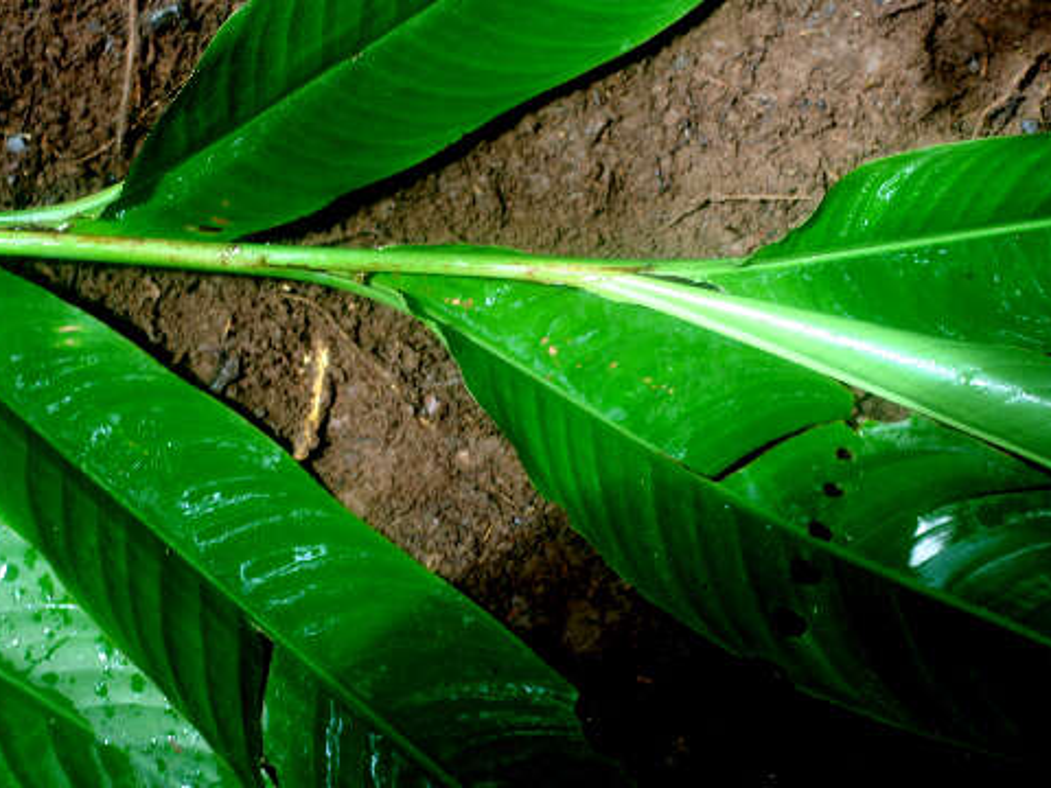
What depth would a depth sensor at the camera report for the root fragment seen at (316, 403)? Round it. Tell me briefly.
43 cm, roughly.
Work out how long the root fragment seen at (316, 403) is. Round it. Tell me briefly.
Roughly 5 cm at its longest.
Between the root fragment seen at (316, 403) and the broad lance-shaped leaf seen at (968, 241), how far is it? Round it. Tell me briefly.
Close to 24 cm.
